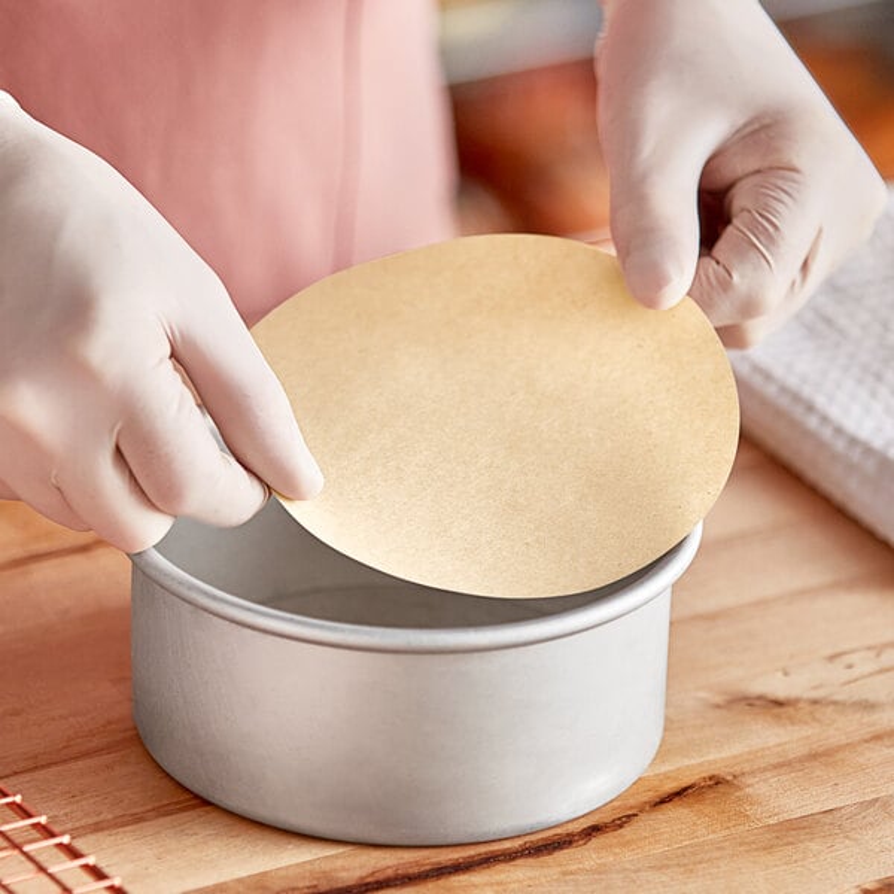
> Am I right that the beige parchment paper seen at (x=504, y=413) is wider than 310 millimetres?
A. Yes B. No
B.
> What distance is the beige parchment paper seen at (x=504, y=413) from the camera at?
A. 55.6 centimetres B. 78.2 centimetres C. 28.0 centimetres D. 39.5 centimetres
B.
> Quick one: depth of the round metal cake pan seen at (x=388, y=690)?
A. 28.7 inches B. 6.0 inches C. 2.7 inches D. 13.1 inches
A.
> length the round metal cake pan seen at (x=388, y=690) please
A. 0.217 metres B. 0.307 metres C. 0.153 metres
C.
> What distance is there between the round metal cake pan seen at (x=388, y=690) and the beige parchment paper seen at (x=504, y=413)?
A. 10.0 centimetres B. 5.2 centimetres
A.
